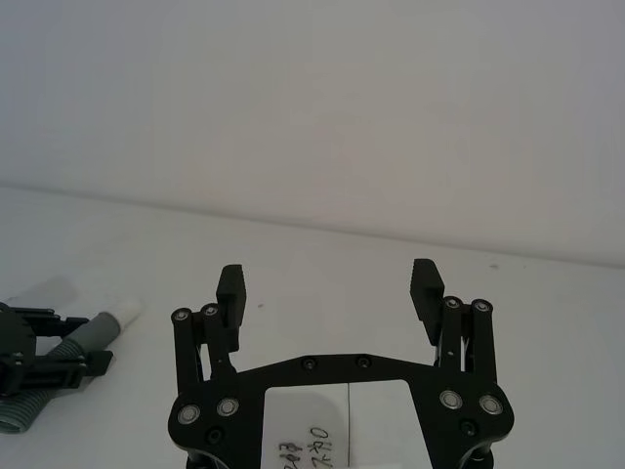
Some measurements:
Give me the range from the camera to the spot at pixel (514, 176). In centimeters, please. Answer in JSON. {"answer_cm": 43.0}
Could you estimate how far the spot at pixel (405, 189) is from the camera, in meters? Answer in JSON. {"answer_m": 0.461}
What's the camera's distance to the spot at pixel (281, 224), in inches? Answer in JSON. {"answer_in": 19.4}
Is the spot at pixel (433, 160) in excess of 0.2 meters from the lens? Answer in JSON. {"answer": true}
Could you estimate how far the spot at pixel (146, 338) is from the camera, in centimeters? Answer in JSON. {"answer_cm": 32.7}
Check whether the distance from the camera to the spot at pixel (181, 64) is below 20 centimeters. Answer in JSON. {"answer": false}
